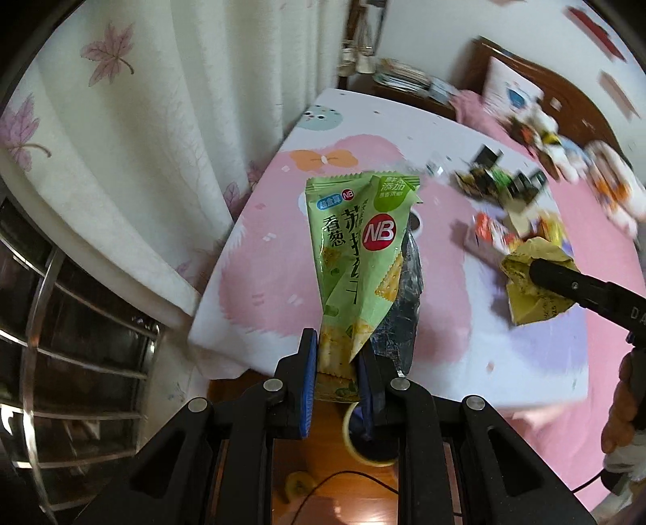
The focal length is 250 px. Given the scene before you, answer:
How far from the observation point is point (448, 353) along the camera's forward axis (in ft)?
0.840

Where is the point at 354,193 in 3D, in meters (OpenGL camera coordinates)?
(0.013, 0.044, -0.128)

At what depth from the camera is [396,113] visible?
1.613ft

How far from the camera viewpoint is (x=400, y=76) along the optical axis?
945mm

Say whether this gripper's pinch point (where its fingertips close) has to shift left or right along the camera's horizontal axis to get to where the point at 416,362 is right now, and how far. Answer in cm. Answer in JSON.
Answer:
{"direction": "right", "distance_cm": 9.6}

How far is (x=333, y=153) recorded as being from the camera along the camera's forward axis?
1.291 ft

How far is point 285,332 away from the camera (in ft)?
0.851

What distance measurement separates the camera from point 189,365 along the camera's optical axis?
536mm

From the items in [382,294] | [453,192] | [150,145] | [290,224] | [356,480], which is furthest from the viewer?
[356,480]

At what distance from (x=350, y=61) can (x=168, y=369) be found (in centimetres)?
138.3

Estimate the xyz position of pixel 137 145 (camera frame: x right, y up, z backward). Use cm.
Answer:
(-21.0, 14.2, -18.4)

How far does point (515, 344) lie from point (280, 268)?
32.8 centimetres

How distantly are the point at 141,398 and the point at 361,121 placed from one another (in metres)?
0.832

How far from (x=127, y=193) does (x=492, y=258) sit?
486mm

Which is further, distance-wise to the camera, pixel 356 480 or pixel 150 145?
pixel 356 480

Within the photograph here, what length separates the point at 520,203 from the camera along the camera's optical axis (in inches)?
13.50

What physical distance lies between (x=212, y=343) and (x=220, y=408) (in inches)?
8.13

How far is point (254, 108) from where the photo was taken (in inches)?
15.53

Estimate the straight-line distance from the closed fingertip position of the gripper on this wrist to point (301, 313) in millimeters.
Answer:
142

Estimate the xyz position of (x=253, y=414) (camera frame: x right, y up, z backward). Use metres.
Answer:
(-0.022, -0.040, -0.062)

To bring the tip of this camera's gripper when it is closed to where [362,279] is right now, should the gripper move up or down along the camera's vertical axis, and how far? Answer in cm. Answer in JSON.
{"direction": "up", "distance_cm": 3.3}

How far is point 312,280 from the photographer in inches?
11.34

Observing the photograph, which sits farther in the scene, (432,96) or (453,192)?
(432,96)

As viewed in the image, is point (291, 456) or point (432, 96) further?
point (432, 96)

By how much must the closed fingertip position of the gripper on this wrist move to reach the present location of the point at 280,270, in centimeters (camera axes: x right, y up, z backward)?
(-5.9, 4.0, -16.0)

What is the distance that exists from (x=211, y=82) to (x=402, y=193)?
348 mm

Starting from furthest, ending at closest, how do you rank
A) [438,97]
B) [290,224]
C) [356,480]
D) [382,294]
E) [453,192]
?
[438,97] > [356,480] > [453,192] > [290,224] > [382,294]
